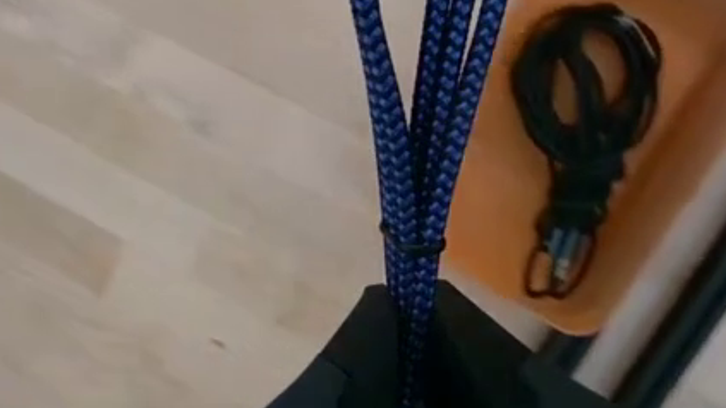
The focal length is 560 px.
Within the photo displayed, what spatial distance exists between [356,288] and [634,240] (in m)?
0.169

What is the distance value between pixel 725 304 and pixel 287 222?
266 mm

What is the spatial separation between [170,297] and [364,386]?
1.158ft

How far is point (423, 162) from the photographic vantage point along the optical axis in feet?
0.299

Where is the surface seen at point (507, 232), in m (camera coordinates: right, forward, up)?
(0.089, 0.348, -0.018)

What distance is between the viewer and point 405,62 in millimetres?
344

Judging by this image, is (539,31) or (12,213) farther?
(12,213)

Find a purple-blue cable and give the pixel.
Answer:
(421, 108)

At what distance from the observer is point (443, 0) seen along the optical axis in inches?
3.45

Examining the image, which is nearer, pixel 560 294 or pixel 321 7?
pixel 560 294

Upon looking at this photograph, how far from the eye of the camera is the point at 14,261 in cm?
40.0

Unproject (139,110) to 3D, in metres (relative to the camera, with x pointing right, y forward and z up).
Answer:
(-0.152, 0.372, 0.063)

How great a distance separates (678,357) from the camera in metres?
0.329

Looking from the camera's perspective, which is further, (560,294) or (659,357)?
(659,357)

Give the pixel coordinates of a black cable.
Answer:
(579, 141)

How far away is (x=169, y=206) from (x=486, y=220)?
0.213m

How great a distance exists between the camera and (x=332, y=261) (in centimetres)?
36.8

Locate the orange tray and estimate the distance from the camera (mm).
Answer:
(719, 30), 305 mm

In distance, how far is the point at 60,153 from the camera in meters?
0.383

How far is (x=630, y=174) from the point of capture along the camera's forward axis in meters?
0.327
